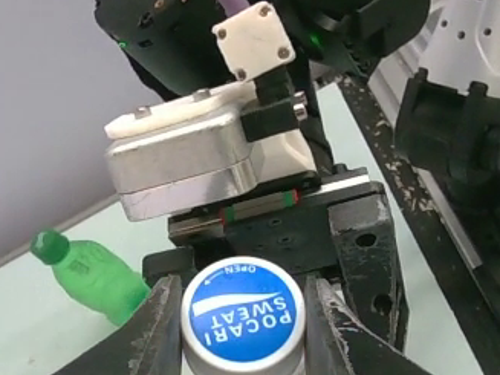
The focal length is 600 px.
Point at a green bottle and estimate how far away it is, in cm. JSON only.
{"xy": [90, 273], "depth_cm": 58.7}
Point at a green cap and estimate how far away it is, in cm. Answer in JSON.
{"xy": [51, 245], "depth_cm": 55.1}
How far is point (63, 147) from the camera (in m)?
0.79
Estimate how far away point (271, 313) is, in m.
0.13
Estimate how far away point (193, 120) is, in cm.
17.3
